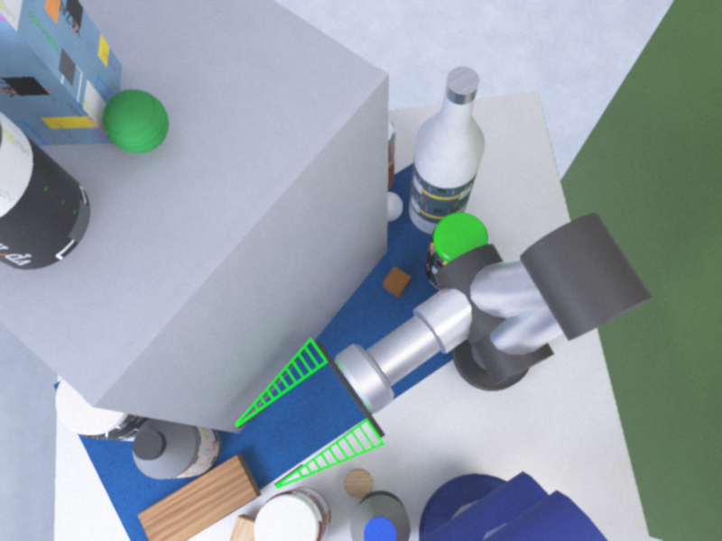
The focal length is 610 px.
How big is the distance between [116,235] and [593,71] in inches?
61.80

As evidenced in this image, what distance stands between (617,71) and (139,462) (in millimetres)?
1569

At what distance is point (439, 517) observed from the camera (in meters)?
0.695

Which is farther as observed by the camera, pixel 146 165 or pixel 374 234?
pixel 374 234

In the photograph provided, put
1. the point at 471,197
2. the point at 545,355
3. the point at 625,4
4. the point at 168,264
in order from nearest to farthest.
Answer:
the point at 168,264, the point at 545,355, the point at 471,197, the point at 625,4

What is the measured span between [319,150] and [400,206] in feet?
1.291

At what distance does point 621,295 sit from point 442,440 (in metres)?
0.362

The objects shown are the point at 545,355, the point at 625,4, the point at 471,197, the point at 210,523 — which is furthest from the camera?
the point at 625,4

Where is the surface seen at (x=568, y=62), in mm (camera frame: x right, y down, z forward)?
(569, -572, 1674)

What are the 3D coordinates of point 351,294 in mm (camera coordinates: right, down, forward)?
(-13, 32, 810)

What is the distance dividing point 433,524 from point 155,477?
312mm

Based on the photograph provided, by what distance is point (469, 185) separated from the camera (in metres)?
0.708

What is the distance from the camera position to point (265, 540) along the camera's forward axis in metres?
0.605

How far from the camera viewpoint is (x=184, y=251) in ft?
1.352

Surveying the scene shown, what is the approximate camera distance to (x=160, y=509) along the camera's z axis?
0.716 meters

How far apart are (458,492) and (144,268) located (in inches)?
18.41

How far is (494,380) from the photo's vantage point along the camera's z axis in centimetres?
66.0

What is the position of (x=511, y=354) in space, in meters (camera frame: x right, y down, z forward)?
(0.157, 0.088, 0.638)

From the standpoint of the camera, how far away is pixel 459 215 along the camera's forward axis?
70.5 cm

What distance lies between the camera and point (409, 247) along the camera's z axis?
32.67 inches

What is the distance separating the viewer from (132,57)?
46.0 cm

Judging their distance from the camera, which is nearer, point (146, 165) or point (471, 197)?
point (146, 165)

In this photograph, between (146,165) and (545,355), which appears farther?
(545,355)
